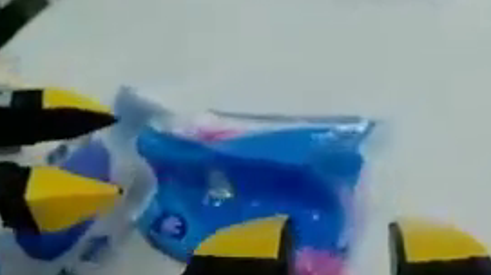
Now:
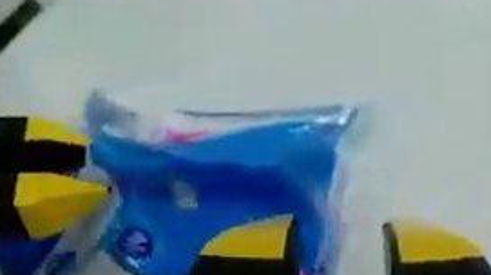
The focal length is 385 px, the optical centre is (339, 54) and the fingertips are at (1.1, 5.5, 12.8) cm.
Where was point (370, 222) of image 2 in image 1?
[385, 218]
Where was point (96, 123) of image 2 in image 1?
[130, 118]
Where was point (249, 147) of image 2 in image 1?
[279, 147]
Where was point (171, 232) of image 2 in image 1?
[203, 218]
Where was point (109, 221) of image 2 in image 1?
[146, 205]
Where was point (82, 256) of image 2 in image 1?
[116, 238]
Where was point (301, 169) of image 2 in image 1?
[328, 168]
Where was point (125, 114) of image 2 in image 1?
[158, 111]
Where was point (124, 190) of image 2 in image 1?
[162, 179]
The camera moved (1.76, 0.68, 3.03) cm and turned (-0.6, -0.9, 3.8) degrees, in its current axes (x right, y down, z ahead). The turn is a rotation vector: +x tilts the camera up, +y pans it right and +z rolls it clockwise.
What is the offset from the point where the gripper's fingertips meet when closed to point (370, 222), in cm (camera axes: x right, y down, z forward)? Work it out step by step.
In image 1: (385, 218)
Lens distortion: noticeable, but triangulation still works here
Without the rotation = (385, 218) rotated by (0.6, 0.9, -3.8) degrees = (402, 210)
Shift in x = 402 - 370 = 32 px
Pixels from centre = 402 - 339 = 63 px
Depth = (focal length · move right - pixels from centre · move ahead) / shift = (385 · 1.76 - 63 · 3.03) / 32 = (677.6 - 190.89) / 32 = 486.71 / 32 = 15.2 cm
Right of the camera ≈ 1.3 cm
Down from the camera ≈ 7.2 cm
Offset = (right, down, depth) - fingertips = (1.3, 7.2, 15.2) - (1.1, 5.5, 12.8) = (0.2, 1.7, 2.4) cm
Between the fingers? no
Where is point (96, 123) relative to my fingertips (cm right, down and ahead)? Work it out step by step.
In image 1: (130, 118)
Lens distortion: too large to triangulate
Estimated depth ≈ 22.4 cm
Right of the camera ≈ -16.7 cm
Down from the camera ≈ 4.8 cm
Offset = (right, down, depth) - fingertips = (-16.7, 4.8, 22.4) - (1.1, 5.5, 12.8) = (-17.8, -0.7, 9.6) cm
Between the fingers? no
